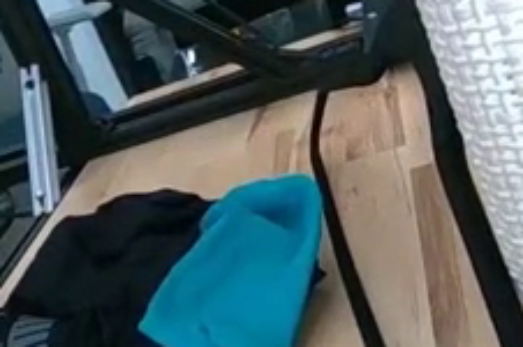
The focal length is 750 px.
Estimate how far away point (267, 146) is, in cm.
61.9
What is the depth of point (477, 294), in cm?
36.3
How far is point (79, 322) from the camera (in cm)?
39.6
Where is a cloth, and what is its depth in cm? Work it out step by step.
Pixel: (225, 308)
Endpoints: (195, 248), (299, 313)
Apparent size = sqrt((299 - 195)^2 + (313 - 248)^2) = 123 px
Real size ≈ 6.4 cm
Depth = focal length * real size / apparent size = 750 * 6.4 / 123 = 39.0 cm
